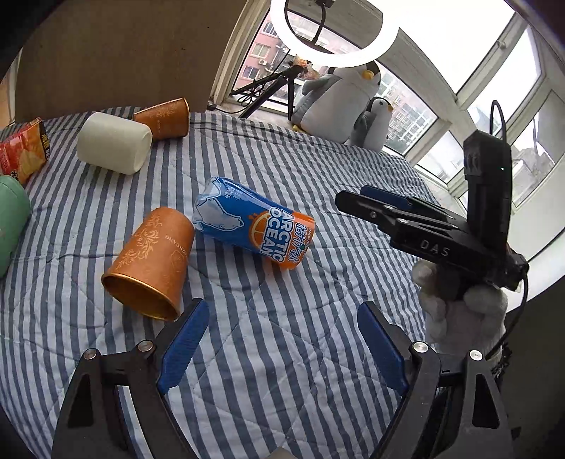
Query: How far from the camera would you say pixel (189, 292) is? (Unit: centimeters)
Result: 19.7cm
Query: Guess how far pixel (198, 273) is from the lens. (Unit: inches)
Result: 8.3in
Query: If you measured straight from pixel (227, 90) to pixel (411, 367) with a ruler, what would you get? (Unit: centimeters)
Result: 61.0cm
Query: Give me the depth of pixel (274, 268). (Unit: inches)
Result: 10.1in
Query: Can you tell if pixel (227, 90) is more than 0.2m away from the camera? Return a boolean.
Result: true
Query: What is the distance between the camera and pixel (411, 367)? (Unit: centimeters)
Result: 6.0cm
